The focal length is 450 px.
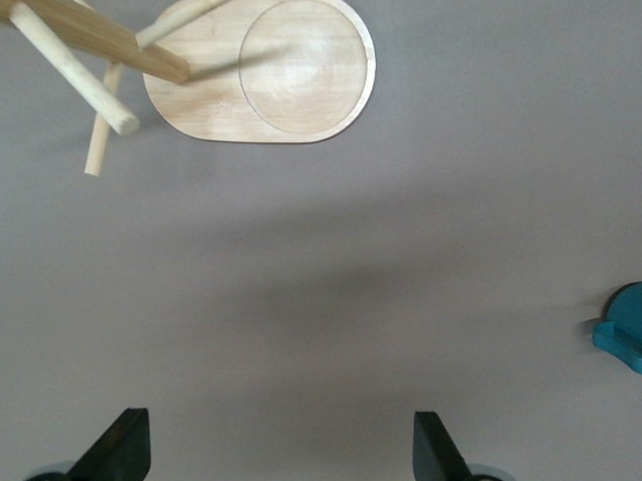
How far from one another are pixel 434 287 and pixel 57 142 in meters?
0.414

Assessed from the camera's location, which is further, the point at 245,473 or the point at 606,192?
the point at 245,473

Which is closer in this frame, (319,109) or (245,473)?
(319,109)

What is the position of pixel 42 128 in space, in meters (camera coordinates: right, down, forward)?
(-0.279, -0.112, 0.441)

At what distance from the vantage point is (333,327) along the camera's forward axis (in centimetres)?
48.6

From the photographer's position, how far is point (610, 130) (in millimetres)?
436

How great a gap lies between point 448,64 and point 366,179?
0.131m

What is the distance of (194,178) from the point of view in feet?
1.480

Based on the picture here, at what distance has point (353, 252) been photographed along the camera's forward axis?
467 mm

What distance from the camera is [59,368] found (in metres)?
0.501

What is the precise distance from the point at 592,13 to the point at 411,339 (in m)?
0.355

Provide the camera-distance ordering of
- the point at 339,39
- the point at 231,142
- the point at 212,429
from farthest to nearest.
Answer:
the point at 212,429
the point at 231,142
the point at 339,39

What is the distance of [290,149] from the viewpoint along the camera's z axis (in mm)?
444

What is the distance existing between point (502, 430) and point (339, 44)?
45.4cm

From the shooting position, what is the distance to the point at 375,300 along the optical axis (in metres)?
0.478

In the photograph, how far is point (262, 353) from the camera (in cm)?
49.4

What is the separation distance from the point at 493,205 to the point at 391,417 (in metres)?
0.263

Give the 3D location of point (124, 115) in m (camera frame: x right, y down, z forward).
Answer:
(-0.079, -0.050, 0.177)

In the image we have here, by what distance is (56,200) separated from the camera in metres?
0.458

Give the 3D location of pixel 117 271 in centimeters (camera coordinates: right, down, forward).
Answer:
(-21.9, 3.3, 47.4)

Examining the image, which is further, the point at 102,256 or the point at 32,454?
the point at 32,454

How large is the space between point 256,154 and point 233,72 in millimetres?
79

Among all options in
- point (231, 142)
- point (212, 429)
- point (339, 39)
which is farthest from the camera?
point (212, 429)
